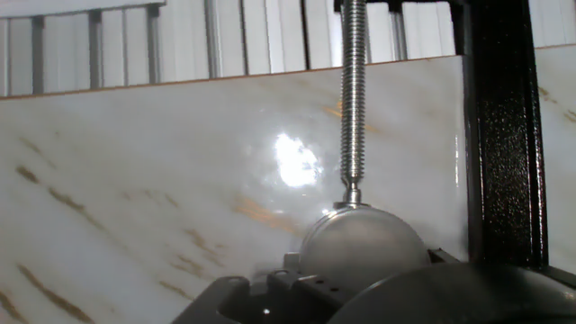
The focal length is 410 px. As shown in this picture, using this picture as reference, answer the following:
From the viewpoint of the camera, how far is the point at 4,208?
298mm

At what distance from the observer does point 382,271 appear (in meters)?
0.209

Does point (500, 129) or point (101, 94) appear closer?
point (500, 129)

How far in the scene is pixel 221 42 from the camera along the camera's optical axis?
30.8 centimetres

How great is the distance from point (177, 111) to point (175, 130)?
0.047ft

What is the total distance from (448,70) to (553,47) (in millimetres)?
77

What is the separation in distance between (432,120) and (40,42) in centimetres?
30.1

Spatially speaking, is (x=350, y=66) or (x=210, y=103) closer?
(x=350, y=66)

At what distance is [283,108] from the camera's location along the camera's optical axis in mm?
298

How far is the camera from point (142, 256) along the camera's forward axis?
0.955 feet

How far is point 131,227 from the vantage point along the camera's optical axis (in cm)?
29.3

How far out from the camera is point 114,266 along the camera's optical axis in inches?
11.45

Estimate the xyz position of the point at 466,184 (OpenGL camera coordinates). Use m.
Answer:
(0.121, -0.015, -0.286)

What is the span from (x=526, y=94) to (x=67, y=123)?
328 millimetres

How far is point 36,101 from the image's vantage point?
1.004 ft

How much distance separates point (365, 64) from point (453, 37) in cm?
6.7

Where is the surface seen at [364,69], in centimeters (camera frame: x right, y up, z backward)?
(4.9, 6.6, -28.4)

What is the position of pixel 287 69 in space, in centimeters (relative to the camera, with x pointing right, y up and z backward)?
(-0.5, 7.0, -30.4)

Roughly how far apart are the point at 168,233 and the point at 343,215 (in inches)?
5.50

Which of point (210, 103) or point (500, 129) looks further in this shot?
point (210, 103)

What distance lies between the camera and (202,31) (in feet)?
1.015
